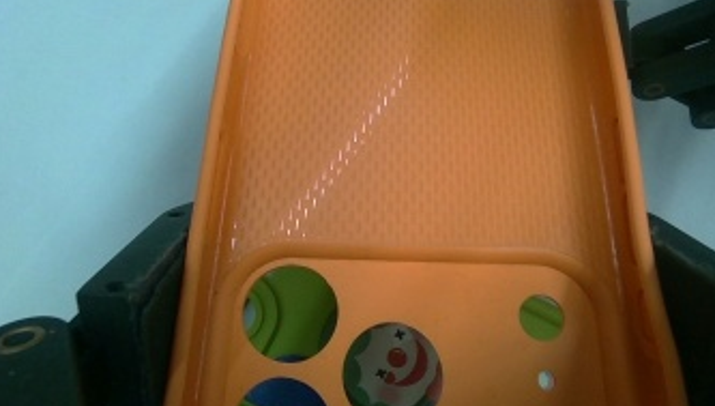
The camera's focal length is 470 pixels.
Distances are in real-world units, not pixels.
Query: Please determine how far apart the point at x=166, y=39 and the point at x=449, y=110 are. A rough figure will do.
Result: Around 14 centimetres
Query: Now find how far the point at x=550, y=404 is from the point at x=159, y=149. A rough figure will do.
Result: Around 15 centimetres
Query: how far away is the point at x=531, y=243 from the camera in this shot
A rough figure will do.
Result: Around 8 centimetres
Query: Estimate the camera's range to the point at x=241, y=59. A rough figure will do.
Result: Around 9 centimetres
Query: Now find how far the point at x=531, y=243 is from the point at x=76, y=18. A rough figure will do.
Result: Around 20 centimetres
